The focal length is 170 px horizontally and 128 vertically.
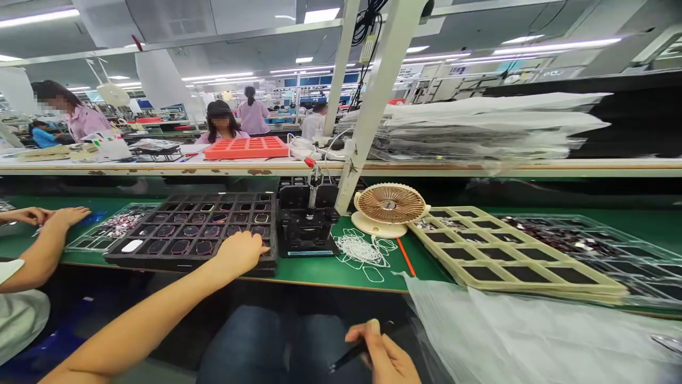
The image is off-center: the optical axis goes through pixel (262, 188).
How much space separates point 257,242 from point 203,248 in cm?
16.9

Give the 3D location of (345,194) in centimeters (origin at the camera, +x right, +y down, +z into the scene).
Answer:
(27.1, 2.7, 55.0)

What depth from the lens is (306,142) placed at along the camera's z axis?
0.715 m

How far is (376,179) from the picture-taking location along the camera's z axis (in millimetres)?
801

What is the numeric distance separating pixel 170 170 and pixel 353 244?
0.699 meters

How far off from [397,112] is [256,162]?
1.328 ft

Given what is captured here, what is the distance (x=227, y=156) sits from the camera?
0.631 m

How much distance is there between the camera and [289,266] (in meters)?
0.437

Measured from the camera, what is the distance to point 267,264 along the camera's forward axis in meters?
0.398

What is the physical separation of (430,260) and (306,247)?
324mm

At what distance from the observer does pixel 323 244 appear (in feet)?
1.572

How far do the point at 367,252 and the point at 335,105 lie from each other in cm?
75.2

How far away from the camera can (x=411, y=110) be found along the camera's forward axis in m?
0.358

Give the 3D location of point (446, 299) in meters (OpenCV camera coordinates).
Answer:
(0.383, 0.305, 0.348)

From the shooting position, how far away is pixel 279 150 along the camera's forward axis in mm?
628

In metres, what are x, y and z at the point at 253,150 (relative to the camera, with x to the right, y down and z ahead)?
(-0.033, -0.187, 0.633)

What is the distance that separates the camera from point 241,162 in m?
0.612
